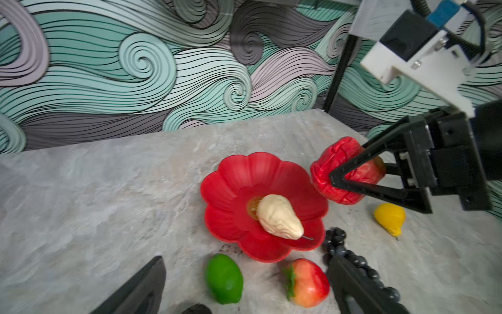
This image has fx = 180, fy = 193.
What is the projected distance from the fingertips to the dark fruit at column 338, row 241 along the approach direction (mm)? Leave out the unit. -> 156
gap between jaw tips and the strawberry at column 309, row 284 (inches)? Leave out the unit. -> 8.1
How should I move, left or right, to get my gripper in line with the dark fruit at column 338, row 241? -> right
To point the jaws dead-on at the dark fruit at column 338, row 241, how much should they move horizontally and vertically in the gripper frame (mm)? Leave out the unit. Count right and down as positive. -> (165, 169)
